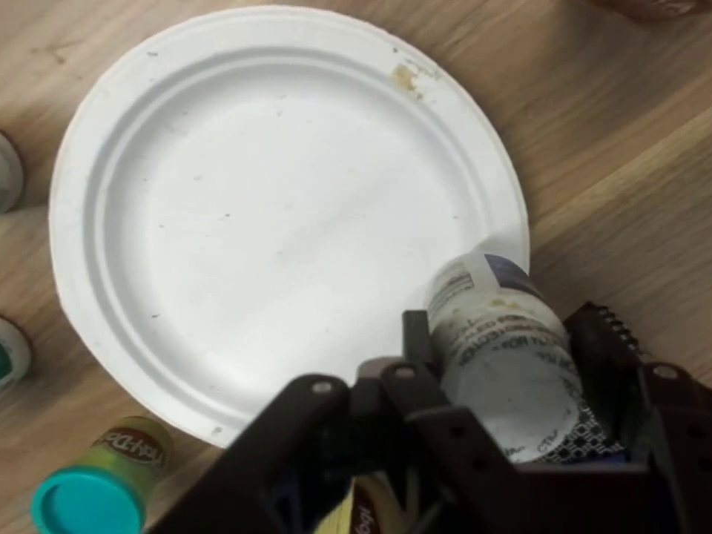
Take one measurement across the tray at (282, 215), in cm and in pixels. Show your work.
True size ≈ 21.0 cm
Edges: (67, 318), (458, 84)
Size in pixels = sqrt((458 - 67)^2 + (318 - 84)^2) = 456 px
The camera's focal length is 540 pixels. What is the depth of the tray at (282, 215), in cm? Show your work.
Distance = focal length * true size / size in pixels = 540 * 21.0 / 456 = 24.9 cm
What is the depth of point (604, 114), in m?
0.245
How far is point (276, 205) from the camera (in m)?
0.258
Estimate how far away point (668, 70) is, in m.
0.238
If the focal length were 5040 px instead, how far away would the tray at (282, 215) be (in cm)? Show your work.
Distance = focal length * true size / size in pixels = 5040 * 21.0 / 456 = 232.1 cm
